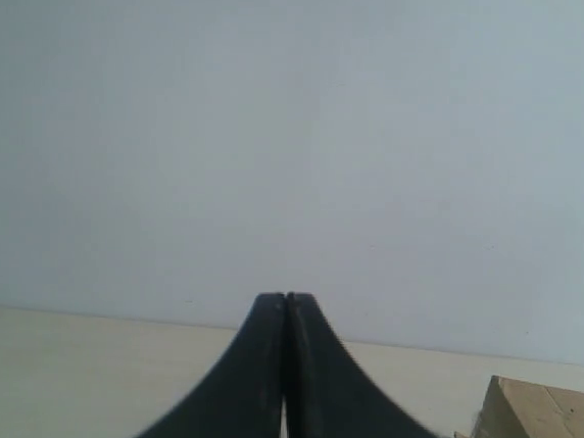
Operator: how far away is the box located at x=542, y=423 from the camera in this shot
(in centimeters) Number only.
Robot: 42
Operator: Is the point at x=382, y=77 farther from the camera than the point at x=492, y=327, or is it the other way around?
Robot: point at x=492, y=327
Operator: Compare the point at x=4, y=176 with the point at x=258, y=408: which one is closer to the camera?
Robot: point at x=258, y=408
